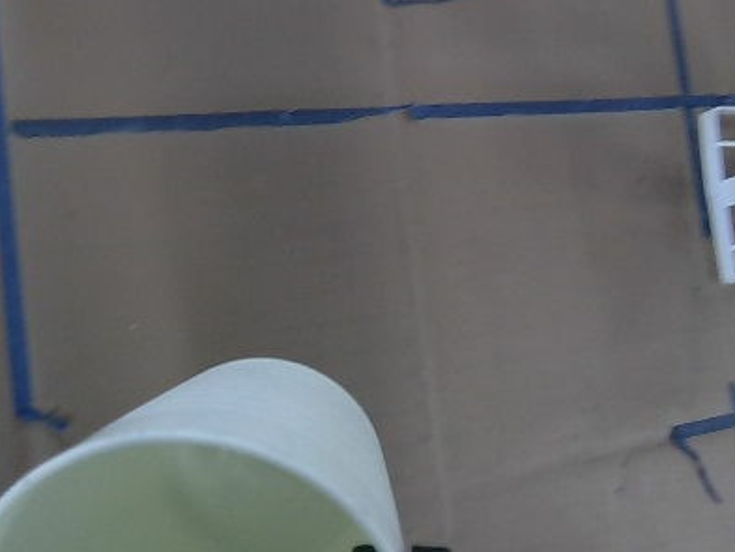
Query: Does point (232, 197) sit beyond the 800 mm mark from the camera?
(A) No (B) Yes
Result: A
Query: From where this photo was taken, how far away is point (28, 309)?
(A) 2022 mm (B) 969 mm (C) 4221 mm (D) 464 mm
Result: D
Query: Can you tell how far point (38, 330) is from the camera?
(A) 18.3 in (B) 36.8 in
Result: A
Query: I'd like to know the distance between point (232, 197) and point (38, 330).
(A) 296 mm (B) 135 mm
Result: B
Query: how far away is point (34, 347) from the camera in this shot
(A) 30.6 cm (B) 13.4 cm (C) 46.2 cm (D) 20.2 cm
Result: C
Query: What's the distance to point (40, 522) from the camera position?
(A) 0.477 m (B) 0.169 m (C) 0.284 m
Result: B
